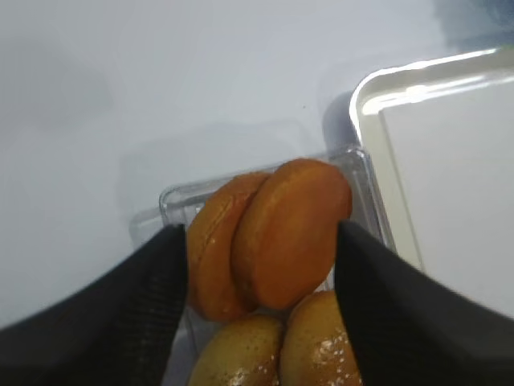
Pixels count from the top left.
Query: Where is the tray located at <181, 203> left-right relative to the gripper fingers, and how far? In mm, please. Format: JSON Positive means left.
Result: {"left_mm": 55}
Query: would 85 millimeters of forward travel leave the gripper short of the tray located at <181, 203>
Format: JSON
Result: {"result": true}
